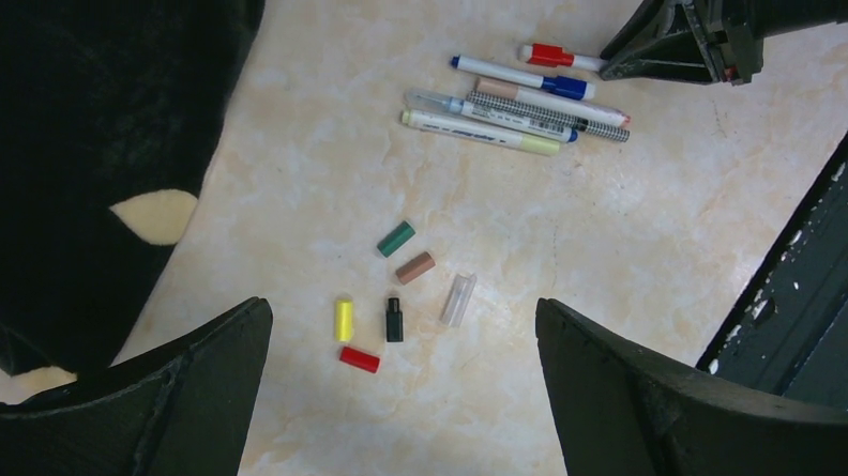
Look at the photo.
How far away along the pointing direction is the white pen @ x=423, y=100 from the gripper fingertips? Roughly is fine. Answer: 0.24 m
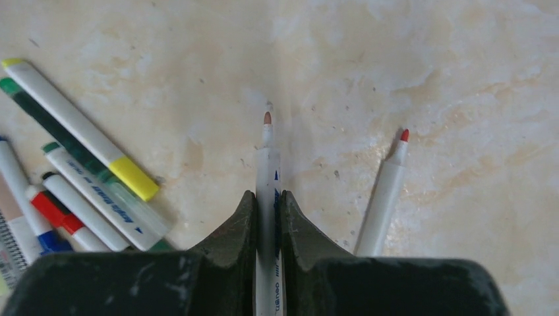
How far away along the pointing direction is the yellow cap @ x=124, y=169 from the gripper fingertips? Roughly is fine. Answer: 0.03 m
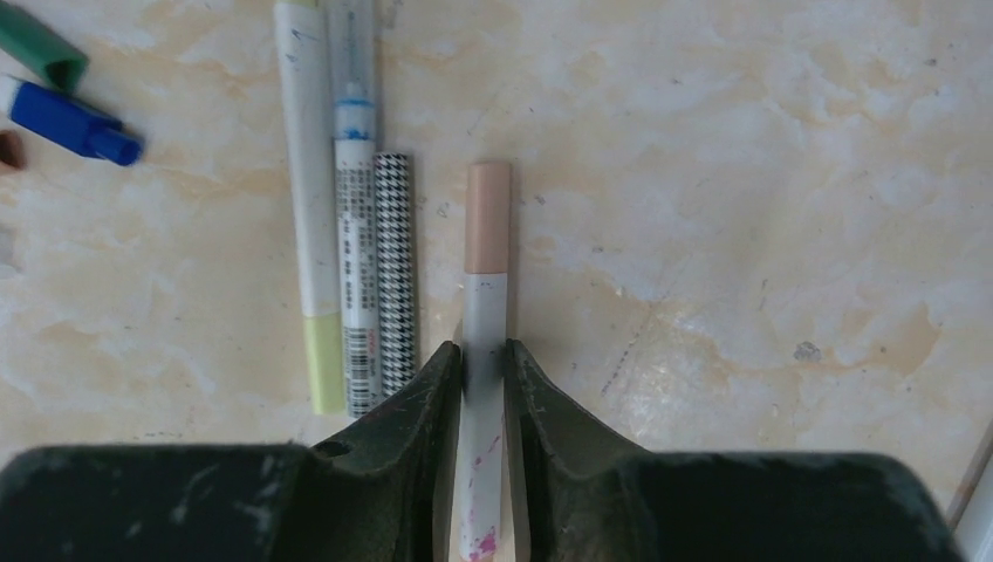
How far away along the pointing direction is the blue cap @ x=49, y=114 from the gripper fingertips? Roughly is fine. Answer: 0.05 m
